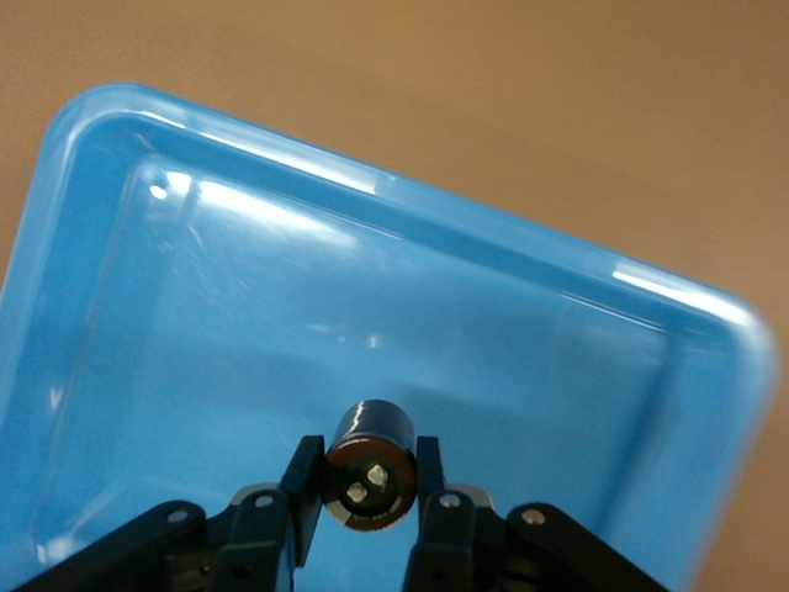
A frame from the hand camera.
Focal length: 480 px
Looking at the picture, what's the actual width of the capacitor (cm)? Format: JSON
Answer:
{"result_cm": 2.6}
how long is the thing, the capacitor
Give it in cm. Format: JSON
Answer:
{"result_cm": 4.2}
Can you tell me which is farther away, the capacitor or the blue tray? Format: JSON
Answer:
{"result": "blue tray"}
